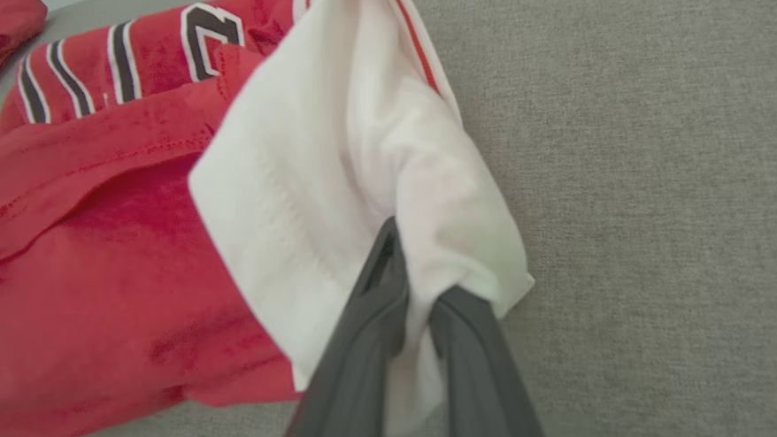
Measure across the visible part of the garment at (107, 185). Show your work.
Actual size ~ 14.7 cm
Edge pixels: (106, 27), (111, 424)
Size in pixels = sqrt((111 - 106)**2 + (424 - 27)**2) = 397 px
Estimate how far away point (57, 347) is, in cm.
13.3
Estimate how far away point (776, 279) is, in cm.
13.0
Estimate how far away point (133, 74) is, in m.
0.159
